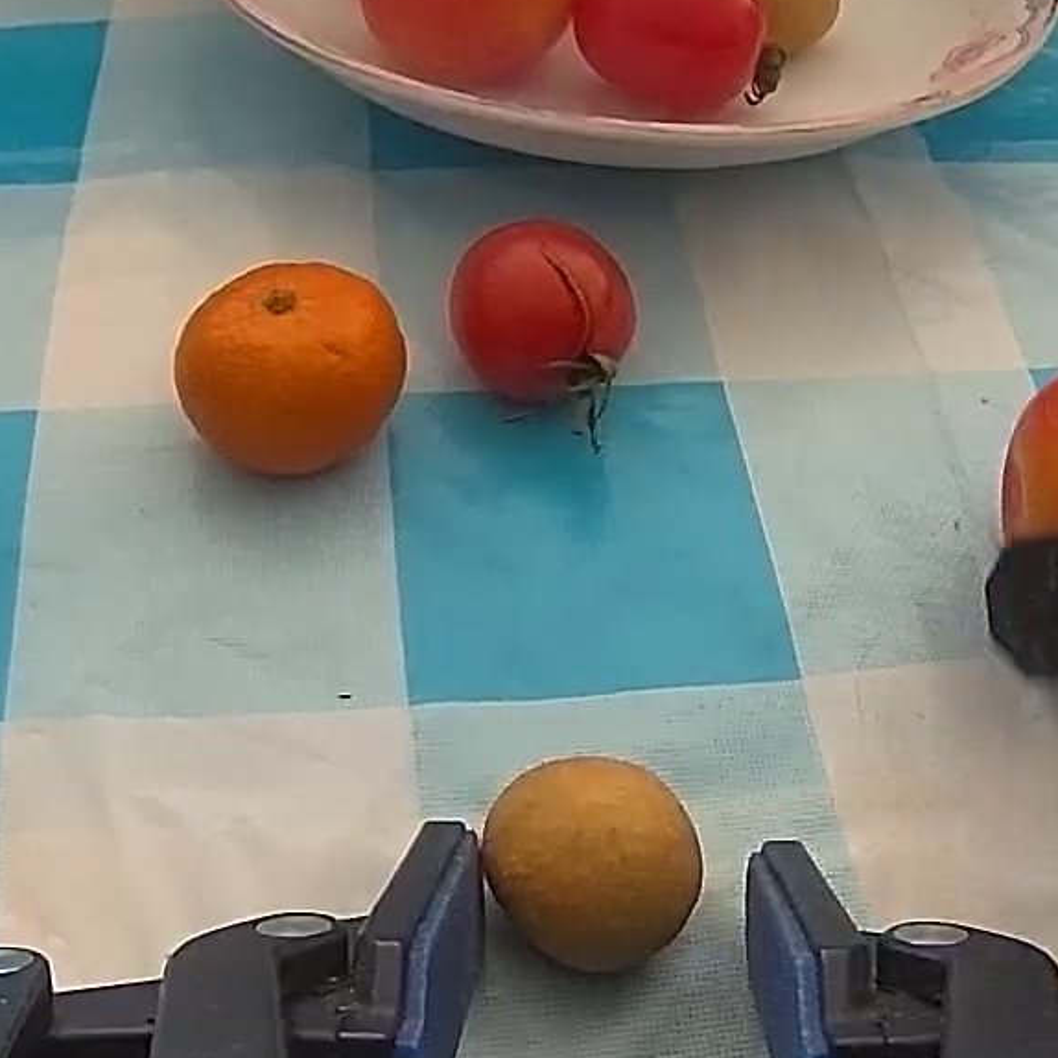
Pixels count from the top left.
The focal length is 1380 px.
With y pointing up, when moving the mouse from the tomato near x=544, y=310 to the small yellow-brown fruit near x=590, y=863, is the vertical offset negative or positive?
A) positive
B) negative
B)
Rotate this image 180 degrees: would the tomato near x=544, y=310 then appear lower than the small yellow-brown fruit near x=590, y=863?
A) no
B) yes
B)
